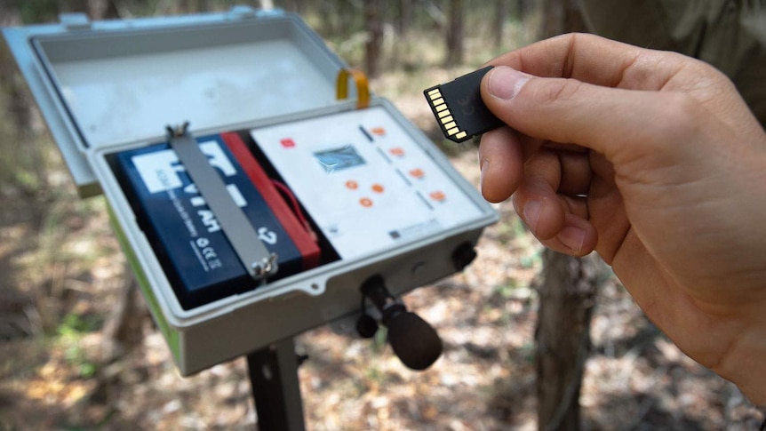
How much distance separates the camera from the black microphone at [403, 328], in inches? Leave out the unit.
21.8
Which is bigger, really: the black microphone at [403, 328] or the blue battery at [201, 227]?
blue battery
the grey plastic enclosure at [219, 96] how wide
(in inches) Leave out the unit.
10.3
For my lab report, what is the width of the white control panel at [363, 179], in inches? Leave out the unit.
4.7
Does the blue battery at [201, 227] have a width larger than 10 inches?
no
